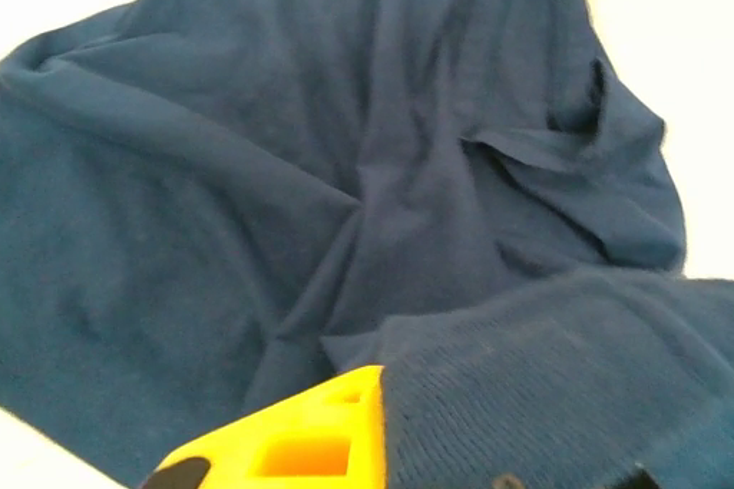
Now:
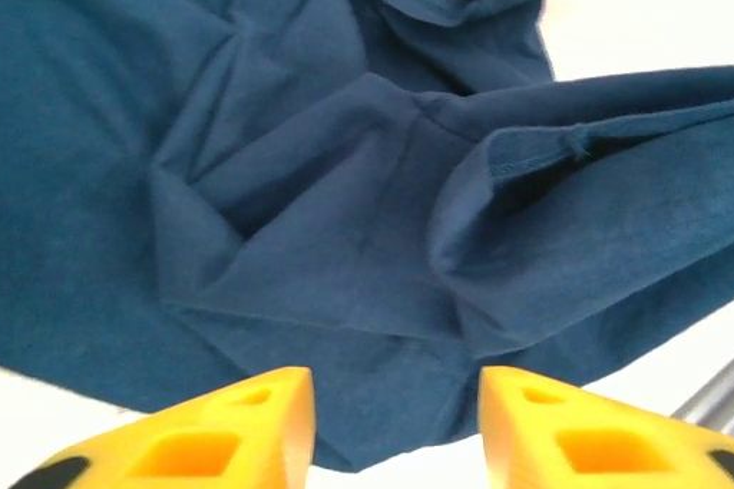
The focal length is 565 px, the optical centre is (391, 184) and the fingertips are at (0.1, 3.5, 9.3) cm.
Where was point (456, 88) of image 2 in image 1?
[574, 227]
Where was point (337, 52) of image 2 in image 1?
[453, 204]
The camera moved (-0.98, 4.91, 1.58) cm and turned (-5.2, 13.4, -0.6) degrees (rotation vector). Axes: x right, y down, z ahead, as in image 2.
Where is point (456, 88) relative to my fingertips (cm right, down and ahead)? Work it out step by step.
Match in image 1: (574, 227)
Lens distortion: small
With the camera's turn undone = (574, 227) rotated by (5.2, -13.4, 0.6) degrees = (435, 176)
Disparity in y = 176 - 88 = 88 px
Pixels from centre = 176 - 184 = -8 px
Depth = (focal length × move down - pixels from centre × move ahead) / disparity = (565 × 4.91 - (-8) × 1.58) / 88 = (2774.15 - (-12.64)) / 88 = 2786.79 / 88 = 31.7 cm
Right of the camera = (x - centre x) × depth / focal length = (456 - 391) × 31.7 / 565 = 3.6 cm
Down from the camera = (y - centre y) × depth / focal length = (88 - 184) × 31.7 / 565 = -5.4 cm
From the fingertips = (right, down, depth) - fingertips = (3.6, -5.4, 31.7) - (0.1, 3.5, 9.3) = (3.5, -8.9, 22.4) cm
Between the fingers? no
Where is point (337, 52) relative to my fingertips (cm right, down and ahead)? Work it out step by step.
Match in image 1: (453, 204)
Lens distortion: small
With the camera's turn undone = (453, 204) rotated by (5.2, -13.4, 0.6) degrees = (320, 152)
Disparity in y = 152 - 52 = 100 px
Pixels from centre = 152 - 184 = -32 px
Depth = (focal length × move down - pixels from centre × move ahead) / disparity = (565 × 4.91 - (-32) × 1.58) / 100 = (2774.15 - (-50.56)) / 100 = 2824.71 / 100 = 28.2 cm
Right of the camera = (x - centre x) × depth / focal length = (337 - 391) × 28.2 / 565 = -2.7 cm
Down from the camera = (y - centre y) × depth / focal length = (52 - 184) × 28.2 / 565 = -6.6 cm
From the fingertips = (right, down, depth) - fingertips = (-2.7, -6.6, 28.2) - (0.1, 3.5, 9.3) = (-2.8, -10.1, 18.9) cm
Between the fingers? no
